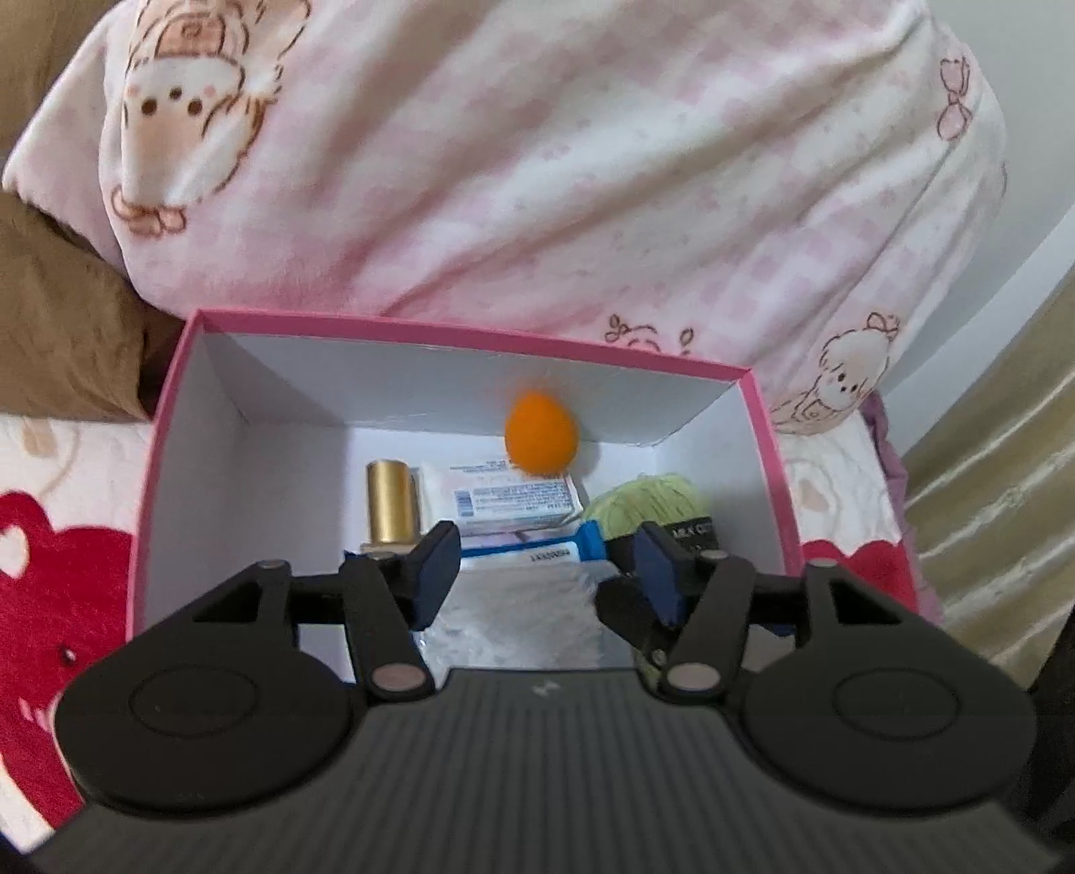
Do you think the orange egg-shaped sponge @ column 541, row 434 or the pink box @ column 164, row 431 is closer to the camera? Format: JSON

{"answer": "pink box"}

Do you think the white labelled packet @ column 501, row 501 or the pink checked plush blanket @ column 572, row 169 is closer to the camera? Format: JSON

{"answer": "pink checked plush blanket"}

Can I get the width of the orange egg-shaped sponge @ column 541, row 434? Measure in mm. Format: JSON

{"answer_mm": 46}

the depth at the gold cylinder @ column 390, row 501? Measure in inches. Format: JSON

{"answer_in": 10.4}

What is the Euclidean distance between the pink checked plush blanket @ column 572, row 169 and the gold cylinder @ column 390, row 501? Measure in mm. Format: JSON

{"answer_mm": 201}

